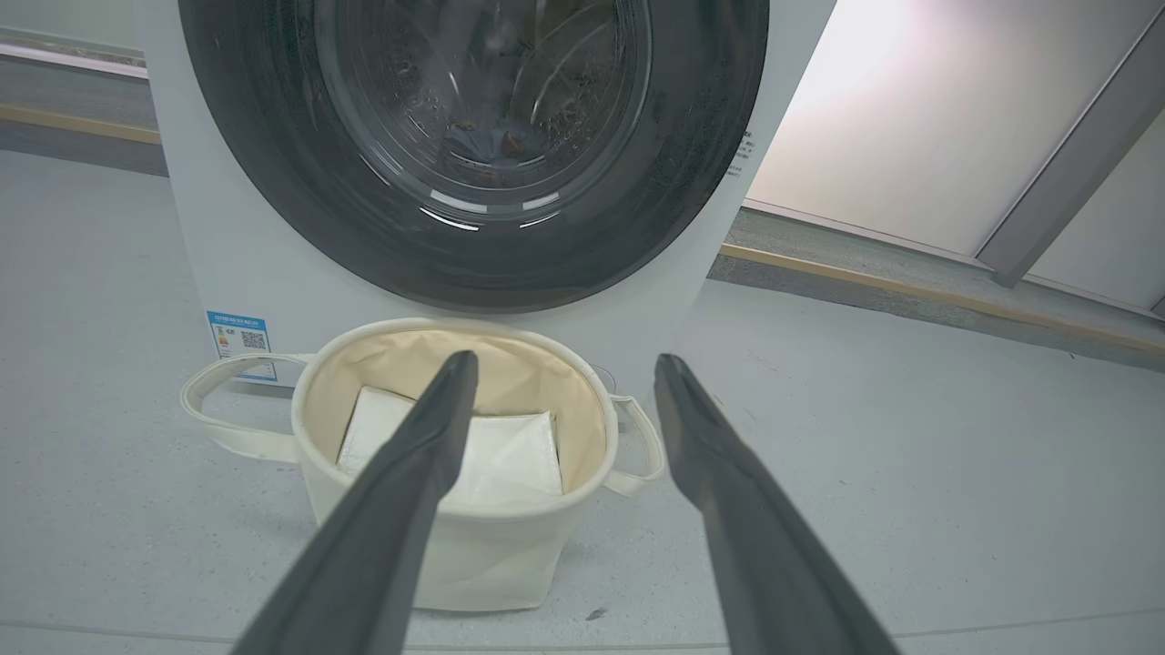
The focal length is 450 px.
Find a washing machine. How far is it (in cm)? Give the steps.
Position in the image: (450, 157)
Edge pixels: (176, 198), (742, 198)
Span in the image = 742 - 176 = 566 px
Actual span ~ 60.0 cm
Distance = focal length * actual span / span in the image = 450 * 60.0 / 566 = 47.7 cm
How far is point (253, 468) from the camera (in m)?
0.55
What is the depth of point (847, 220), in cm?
168.7
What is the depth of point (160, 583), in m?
0.43
